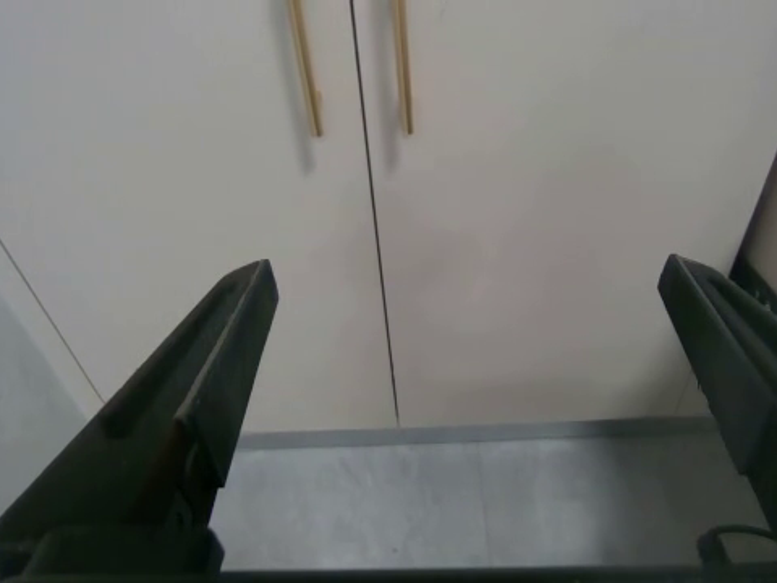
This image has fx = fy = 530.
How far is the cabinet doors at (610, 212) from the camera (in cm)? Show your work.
Physical size ≈ 39.8 cm
Edge pixels: (377, 212), (751, 212)
Size in the image = 751 - 377 = 374 px
Depth = focal length × physical size / size in the image = 530 × 39.8 / 374 = 56.4 cm
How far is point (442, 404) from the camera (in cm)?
72.2
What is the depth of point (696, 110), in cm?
48.3
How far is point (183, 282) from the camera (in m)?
0.57
